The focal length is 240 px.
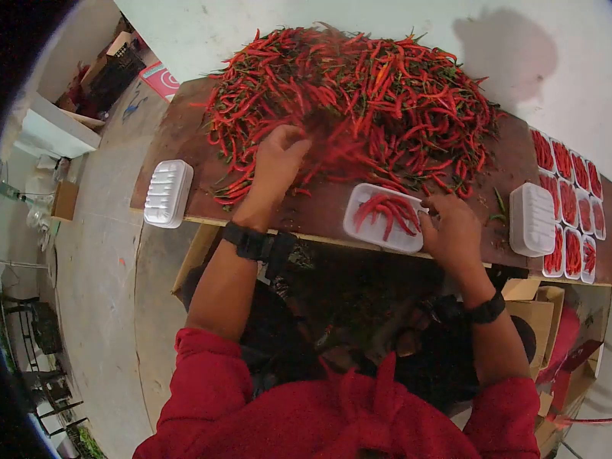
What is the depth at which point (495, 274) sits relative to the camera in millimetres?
389

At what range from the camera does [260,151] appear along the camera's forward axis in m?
0.30

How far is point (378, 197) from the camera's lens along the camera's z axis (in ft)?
1.23

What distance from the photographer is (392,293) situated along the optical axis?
65.5 cm

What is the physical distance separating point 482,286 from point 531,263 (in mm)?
260

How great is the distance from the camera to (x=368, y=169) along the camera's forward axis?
383mm

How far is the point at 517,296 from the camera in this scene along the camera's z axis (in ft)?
1.31

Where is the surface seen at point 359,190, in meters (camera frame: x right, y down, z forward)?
(0.087, -0.065, 0.379)

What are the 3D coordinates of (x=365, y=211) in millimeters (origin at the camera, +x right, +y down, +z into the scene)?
(96, -30, 374)

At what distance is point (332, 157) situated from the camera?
0.40 m

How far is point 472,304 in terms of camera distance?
230mm

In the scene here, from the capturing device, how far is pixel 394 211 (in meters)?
0.36

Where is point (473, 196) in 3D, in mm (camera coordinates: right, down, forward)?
(306, -68, 354)
